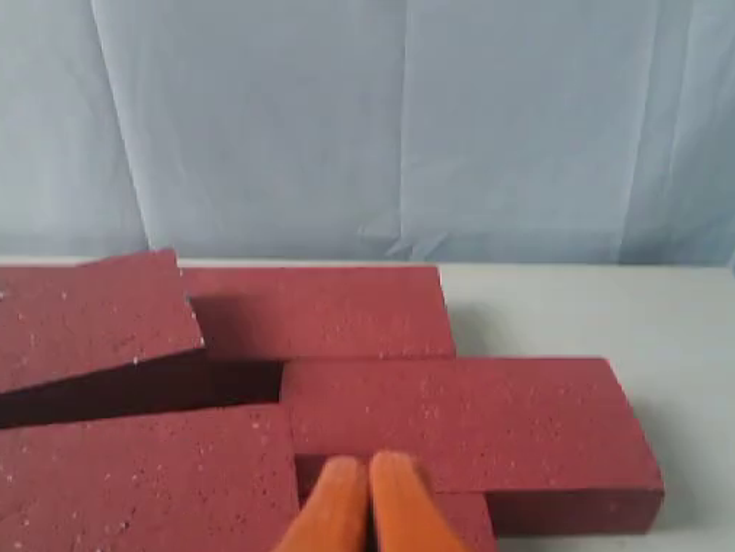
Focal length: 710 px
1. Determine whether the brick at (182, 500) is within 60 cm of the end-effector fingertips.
yes
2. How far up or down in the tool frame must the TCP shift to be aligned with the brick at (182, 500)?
down: 13.5 cm
